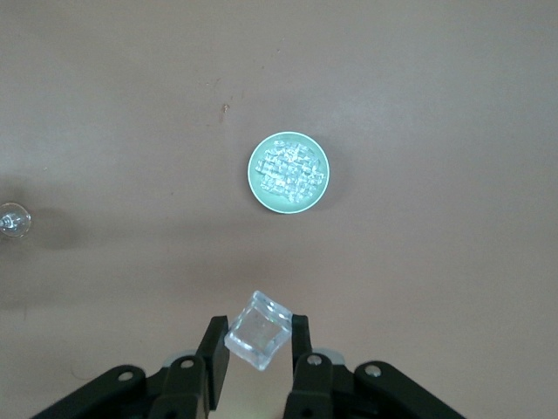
**Which of the pale green bowl @ column 275, row 202 or the ice @ column 262, row 327 would a compact lightbox more easily hold for photographing?**
the ice

**Would making a life-size cutout of the ice @ column 262, row 327 as large as the pale green bowl @ column 275, row 202 really is require scaling it down?**
no

